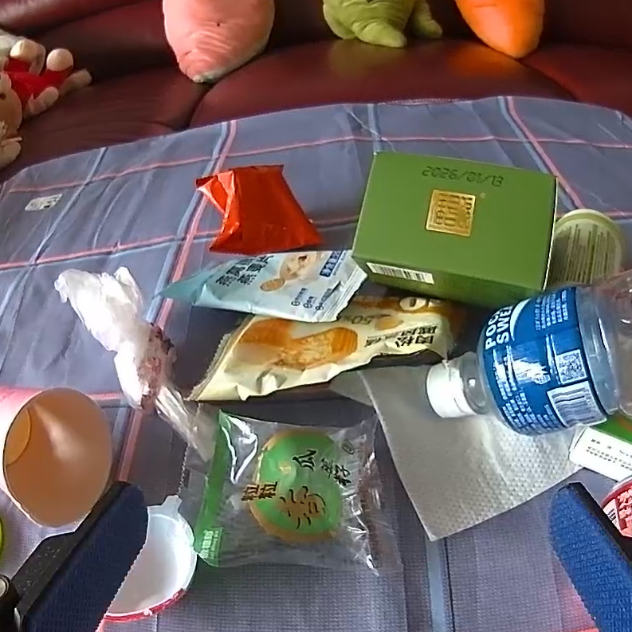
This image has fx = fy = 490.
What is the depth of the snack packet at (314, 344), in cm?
27.1
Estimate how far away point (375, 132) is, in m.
0.492
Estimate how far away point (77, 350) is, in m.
0.318
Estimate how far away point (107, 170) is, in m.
0.503
